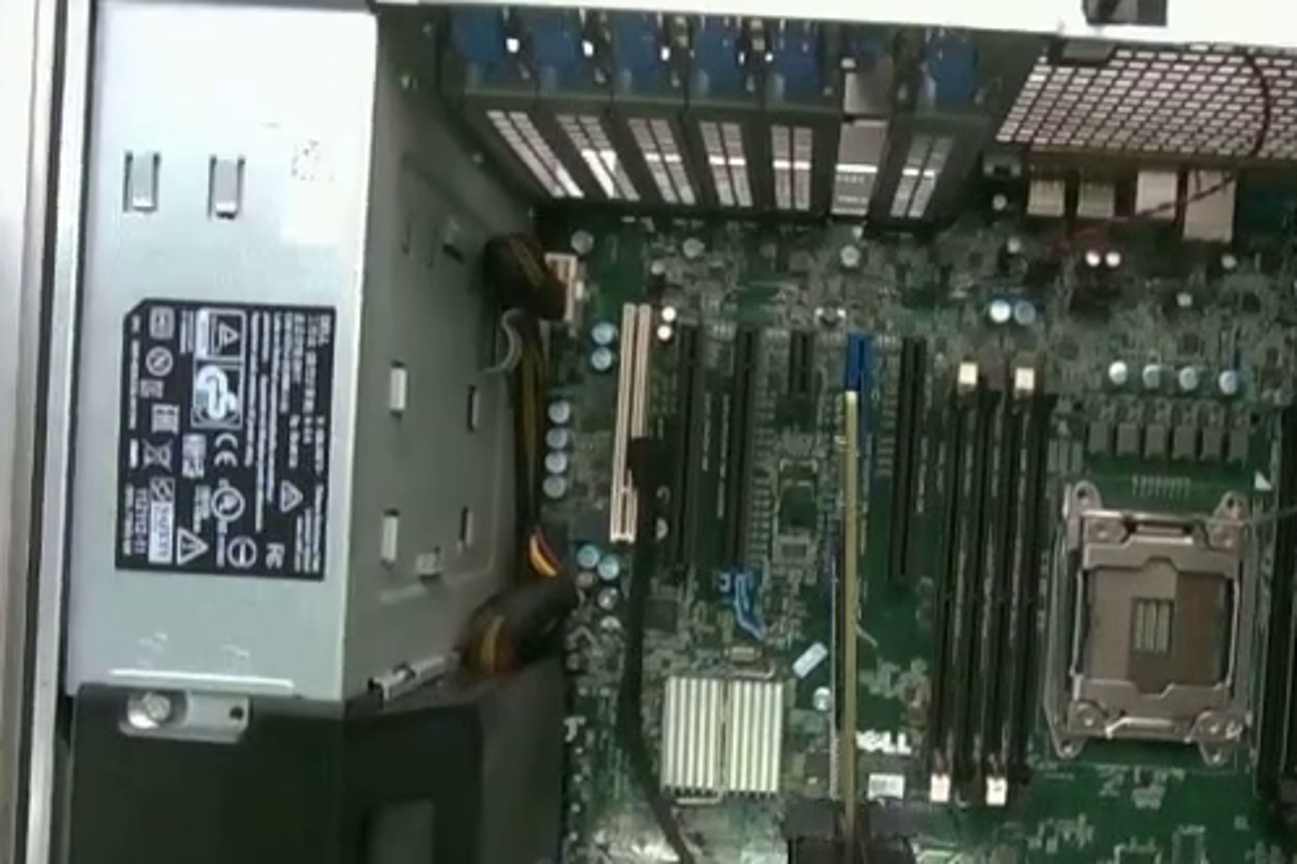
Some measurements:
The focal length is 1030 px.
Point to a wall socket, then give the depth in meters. not in the image
Where in the image do you see a CPU socket, and how far from the camera (in meters)? (1152, 630), 0.382 m
Give the pixel coordinates of a black label. (228, 432)
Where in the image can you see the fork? can't see any fork
Find the motherboard. Give the pixel, then the depth in meters. (799, 499), 0.385 m
